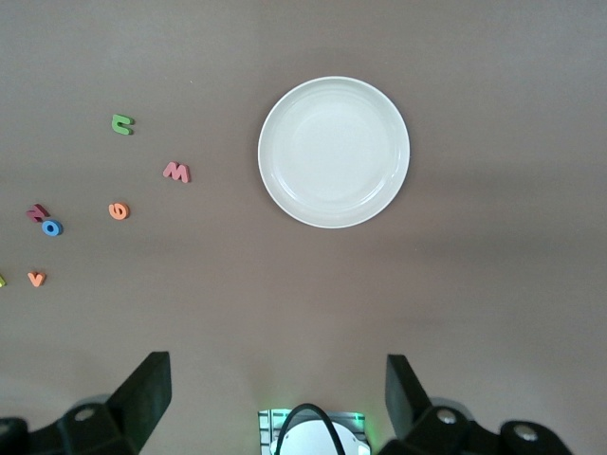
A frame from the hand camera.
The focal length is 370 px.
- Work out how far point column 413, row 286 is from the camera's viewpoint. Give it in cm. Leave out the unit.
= 57.0
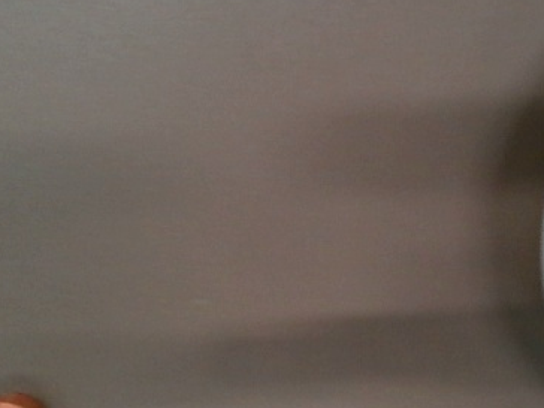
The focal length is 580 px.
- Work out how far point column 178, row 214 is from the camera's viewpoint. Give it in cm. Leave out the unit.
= 22.7
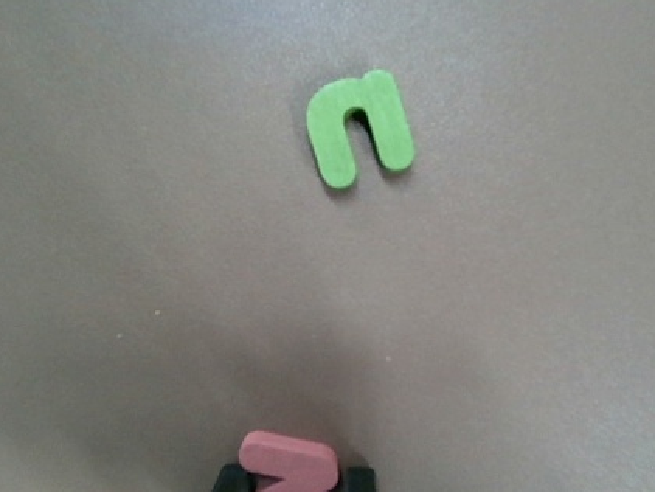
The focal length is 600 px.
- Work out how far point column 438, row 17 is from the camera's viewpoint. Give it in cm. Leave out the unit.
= 15.2
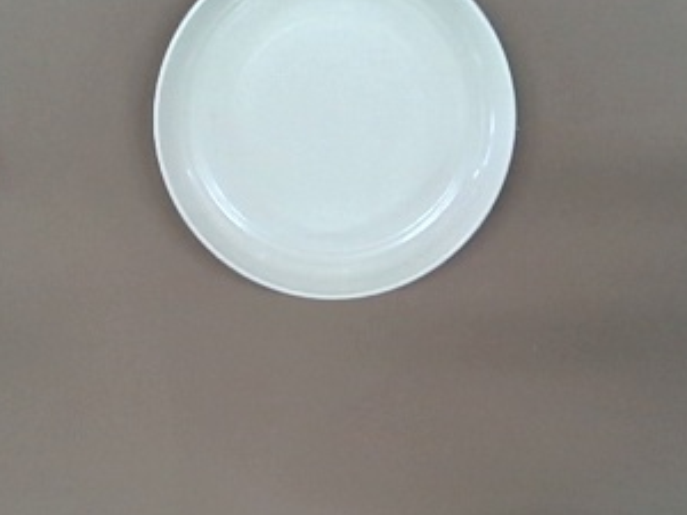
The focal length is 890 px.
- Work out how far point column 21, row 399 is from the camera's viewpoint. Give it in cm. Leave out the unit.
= 56.4
